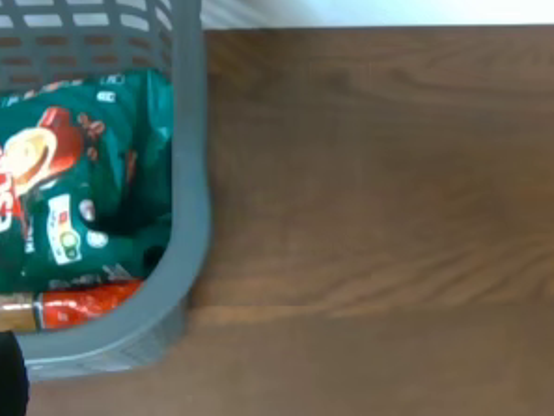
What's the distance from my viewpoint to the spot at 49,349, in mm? 303mm
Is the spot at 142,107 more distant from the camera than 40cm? yes
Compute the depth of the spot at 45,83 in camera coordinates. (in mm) 558mm
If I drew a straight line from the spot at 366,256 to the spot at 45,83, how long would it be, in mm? 338mm
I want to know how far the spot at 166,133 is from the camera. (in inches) 20.4in
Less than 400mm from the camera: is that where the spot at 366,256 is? no
